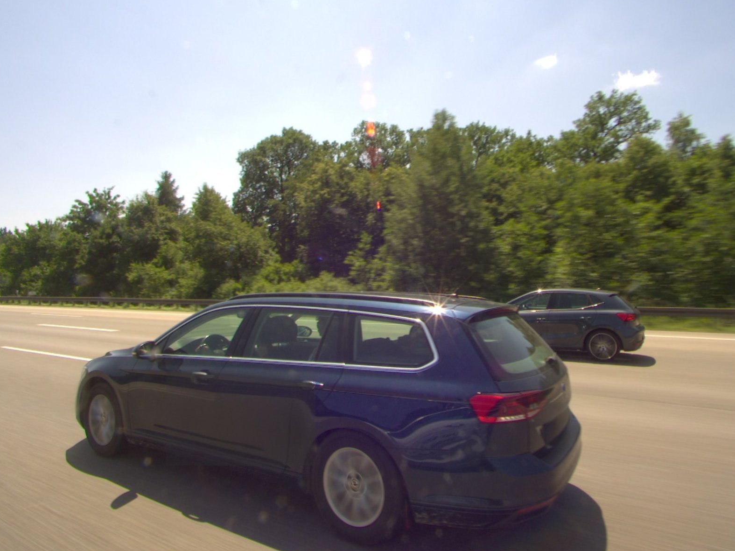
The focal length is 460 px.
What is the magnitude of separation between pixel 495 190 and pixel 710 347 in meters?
29.1

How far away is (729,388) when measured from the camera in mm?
6669

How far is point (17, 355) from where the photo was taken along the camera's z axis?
10561 mm

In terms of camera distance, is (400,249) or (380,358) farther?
(400,249)

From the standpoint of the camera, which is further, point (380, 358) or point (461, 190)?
point (461, 190)

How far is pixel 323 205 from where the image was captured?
4342cm

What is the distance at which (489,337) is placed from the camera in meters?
2.52

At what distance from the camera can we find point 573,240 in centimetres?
2248

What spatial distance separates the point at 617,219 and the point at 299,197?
30153mm

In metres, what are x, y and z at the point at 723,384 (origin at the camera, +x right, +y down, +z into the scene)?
(5.54, 1.63, 6.92)

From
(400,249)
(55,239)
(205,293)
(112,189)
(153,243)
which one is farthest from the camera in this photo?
(112,189)

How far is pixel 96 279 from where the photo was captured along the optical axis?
4727 centimetres

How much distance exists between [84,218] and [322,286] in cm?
3817

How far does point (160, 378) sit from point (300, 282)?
37.4 m

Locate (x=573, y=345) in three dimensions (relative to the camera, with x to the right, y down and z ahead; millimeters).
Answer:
(1087, 353, 2373)

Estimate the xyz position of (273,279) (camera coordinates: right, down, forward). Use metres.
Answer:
(-7.84, 0.32, 38.78)

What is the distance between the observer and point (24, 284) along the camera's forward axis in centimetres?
5272

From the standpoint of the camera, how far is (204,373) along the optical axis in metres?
3.44

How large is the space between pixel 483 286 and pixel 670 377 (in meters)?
18.5

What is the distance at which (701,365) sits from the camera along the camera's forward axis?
860cm

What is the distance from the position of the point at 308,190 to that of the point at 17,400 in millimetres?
38919

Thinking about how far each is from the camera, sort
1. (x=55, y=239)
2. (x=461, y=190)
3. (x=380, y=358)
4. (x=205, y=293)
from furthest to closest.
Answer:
(x=55, y=239) → (x=205, y=293) → (x=461, y=190) → (x=380, y=358)
